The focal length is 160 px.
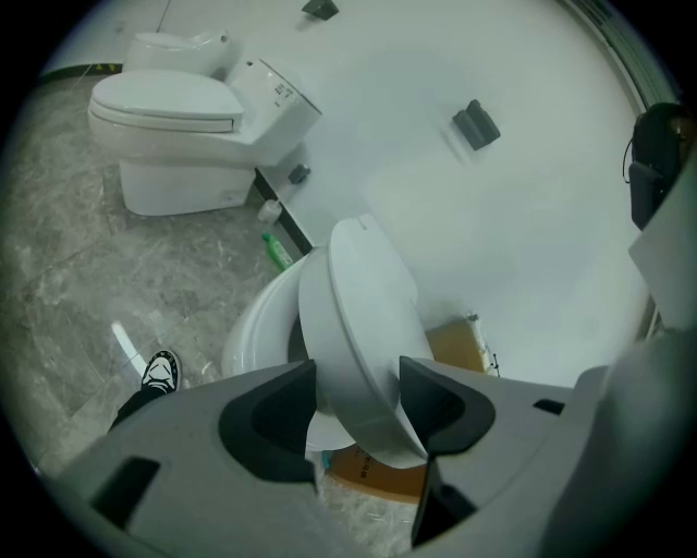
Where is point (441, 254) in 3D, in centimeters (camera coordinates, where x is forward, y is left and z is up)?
(70.2, -40.8, 12.7)

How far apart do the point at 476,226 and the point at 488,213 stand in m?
0.079

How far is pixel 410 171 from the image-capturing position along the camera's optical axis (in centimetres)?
59.3

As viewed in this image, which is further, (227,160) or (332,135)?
(332,135)

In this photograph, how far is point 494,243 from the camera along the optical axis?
1.941 feet

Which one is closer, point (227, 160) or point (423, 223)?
point (227, 160)

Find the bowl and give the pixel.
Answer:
(253, 327)

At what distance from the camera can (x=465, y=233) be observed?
0.626 meters

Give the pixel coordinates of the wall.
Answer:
[522, 239]

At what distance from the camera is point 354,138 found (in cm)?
59.0

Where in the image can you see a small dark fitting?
[475, 123]

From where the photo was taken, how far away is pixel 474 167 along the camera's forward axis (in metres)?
0.495

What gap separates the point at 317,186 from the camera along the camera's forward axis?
741 millimetres

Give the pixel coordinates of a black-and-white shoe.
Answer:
(160, 372)

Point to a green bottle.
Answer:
[277, 251]

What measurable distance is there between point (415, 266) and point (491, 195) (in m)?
0.470

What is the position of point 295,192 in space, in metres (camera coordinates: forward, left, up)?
(0.787, 0.311, 0.480)

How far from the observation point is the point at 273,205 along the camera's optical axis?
78.6 cm

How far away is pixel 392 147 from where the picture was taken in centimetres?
56.7

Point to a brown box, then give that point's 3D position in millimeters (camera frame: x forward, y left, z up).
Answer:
[456, 343], at (686, -498, -301)

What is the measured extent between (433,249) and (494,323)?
0.576m

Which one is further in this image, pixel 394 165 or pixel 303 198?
pixel 303 198

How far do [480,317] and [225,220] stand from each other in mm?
1392
